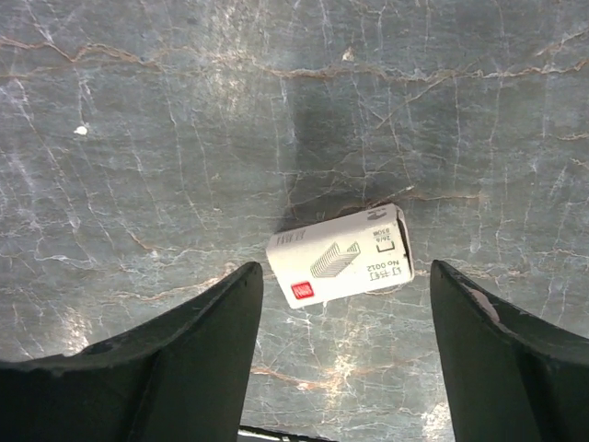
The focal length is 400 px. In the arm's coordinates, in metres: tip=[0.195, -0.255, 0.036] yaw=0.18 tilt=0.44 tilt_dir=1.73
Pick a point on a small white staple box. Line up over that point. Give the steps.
Small white staple box: at (339, 258)
Where the gripper would land: (344, 262)
Offset right in the image ~ -0.002 m
Offset up in the image ~ 0.001 m
Image right, in the arm's axes = (cos(yaw), sin(yaw)) = (cos(0.18), sin(0.18)) = (0.984, 0.179)
Image up, in the arm's axes = (-sin(yaw), cos(yaw)) = (-0.179, 0.984)
Move = offset right * image right + offset up * image up = -0.002 * (0.984, 0.179) + 0.001 * (-0.179, 0.984) = (-0.002, 0.001) m
New position = tip + move = (0.195, -0.255) + (-0.002, 0.001) = (0.193, -0.254) m
Length of the move = sqrt((-0.002)**2 + 0.001**2) = 0.002 m
Lined up before the move (within 0.02 m)? 0.002 < 0.02, so yes
